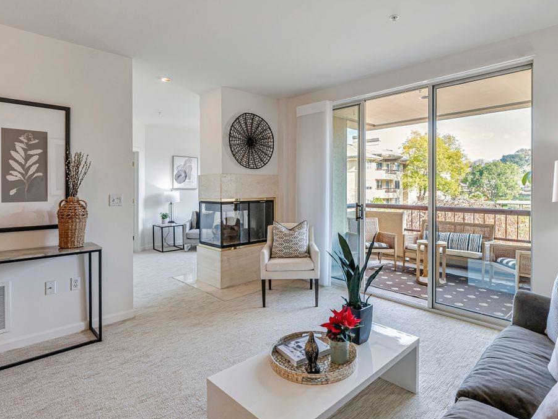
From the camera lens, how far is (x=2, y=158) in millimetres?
2762

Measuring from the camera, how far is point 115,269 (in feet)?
11.0

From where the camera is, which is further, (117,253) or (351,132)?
(351,132)

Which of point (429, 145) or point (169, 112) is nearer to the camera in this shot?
point (429, 145)

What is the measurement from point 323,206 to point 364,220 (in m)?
0.54

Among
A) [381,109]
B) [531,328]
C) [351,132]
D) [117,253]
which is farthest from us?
[381,109]

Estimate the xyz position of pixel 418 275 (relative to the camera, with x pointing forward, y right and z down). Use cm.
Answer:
(441, 186, 86)

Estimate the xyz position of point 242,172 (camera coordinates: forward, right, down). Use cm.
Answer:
(452, -47, -51)

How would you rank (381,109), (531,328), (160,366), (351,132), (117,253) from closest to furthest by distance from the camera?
(531,328) → (160,366) → (117,253) → (351,132) → (381,109)

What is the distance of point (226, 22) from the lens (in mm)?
2555

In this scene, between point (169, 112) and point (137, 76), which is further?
point (169, 112)

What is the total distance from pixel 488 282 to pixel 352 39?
106 inches

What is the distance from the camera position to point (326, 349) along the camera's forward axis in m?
1.80

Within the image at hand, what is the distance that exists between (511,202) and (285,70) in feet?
8.64

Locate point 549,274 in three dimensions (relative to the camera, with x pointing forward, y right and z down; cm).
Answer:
(261, 218, 52)

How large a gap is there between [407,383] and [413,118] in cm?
427

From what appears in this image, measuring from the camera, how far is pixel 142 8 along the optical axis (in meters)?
2.38

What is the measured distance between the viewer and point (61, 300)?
305 cm

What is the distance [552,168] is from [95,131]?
391 cm

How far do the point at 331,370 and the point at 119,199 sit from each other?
2.58 metres

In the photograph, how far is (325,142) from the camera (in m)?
4.20

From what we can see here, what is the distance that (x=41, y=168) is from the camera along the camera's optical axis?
2922mm

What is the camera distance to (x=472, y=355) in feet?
8.18
